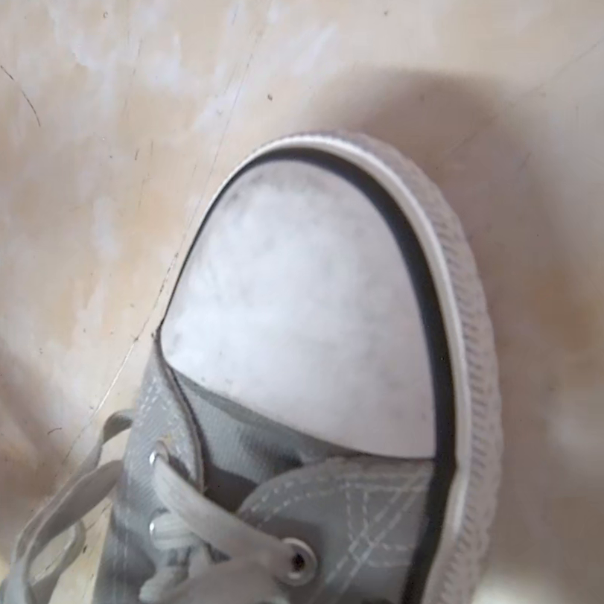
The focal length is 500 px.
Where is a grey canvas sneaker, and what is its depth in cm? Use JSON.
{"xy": [302, 482], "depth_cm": 10.2}
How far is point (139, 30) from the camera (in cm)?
18.5
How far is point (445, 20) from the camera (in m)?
0.121
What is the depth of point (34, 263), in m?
0.225
